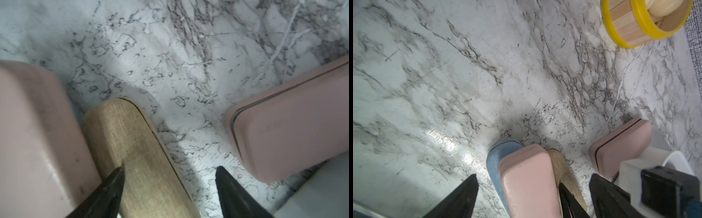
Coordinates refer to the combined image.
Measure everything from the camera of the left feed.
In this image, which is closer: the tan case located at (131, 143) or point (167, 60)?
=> Going with the tan case located at (131, 143).
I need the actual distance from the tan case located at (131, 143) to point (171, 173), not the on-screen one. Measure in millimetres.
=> Straight line: 44 mm.
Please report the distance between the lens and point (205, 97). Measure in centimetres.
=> That's 13.1 cm.
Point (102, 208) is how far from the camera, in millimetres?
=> Around 68 mm.
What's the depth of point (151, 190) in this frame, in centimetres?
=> Depth: 10.5 cm.
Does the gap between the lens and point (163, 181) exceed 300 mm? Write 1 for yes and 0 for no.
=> 0
